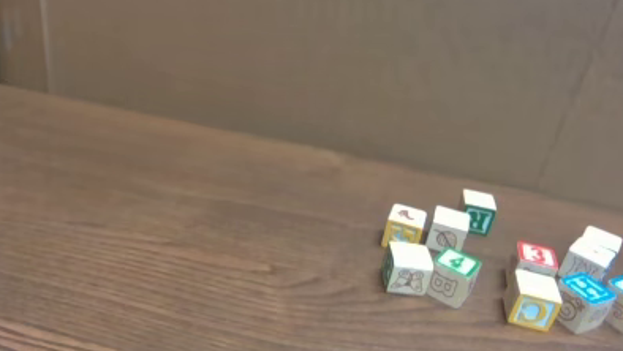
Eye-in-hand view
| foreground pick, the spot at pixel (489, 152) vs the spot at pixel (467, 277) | The spot at pixel (467, 277) |
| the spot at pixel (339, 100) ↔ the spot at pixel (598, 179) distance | 310 mm |
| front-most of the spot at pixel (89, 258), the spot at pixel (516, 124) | The spot at pixel (89, 258) |
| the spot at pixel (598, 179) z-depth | 603 mm |
